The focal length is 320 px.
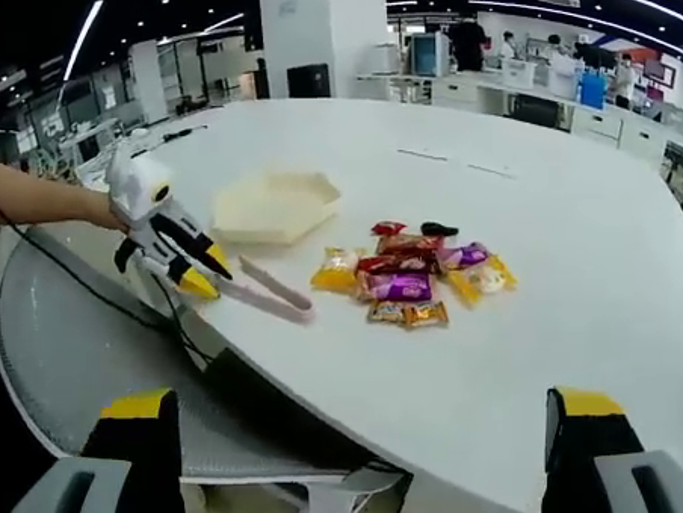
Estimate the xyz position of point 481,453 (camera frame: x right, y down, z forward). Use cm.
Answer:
(10.1, 14.7, 18.8)

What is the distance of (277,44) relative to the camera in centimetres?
298.6

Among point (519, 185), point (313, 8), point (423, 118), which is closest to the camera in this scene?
point (519, 185)

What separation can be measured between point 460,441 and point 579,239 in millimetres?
361

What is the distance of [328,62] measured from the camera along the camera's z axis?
2.782 metres

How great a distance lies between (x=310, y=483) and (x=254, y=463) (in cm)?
17.8

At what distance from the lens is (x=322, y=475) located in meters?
0.269

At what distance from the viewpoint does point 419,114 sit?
3.464ft

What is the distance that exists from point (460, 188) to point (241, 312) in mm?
421

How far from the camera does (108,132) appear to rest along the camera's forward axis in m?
4.137

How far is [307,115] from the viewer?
116.8 centimetres

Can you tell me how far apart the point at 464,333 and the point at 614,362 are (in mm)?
167

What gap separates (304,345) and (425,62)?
2735 mm

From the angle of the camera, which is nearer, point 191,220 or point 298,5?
point 191,220

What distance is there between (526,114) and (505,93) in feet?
1.100

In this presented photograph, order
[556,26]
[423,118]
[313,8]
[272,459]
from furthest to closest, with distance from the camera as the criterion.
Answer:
[556,26], [313,8], [423,118], [272,459]

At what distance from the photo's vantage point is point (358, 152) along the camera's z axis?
0.734 meters

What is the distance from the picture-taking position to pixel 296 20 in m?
2.673

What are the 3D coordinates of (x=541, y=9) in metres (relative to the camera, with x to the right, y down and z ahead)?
(3.908, -4.989, 3.998)

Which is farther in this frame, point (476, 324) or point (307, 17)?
point (307, 17)

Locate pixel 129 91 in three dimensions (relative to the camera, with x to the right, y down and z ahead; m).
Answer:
(-4.304, -3.246, 4.716)

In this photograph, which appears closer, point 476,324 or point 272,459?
point 272,459

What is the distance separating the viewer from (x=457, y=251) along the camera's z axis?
1.177ft
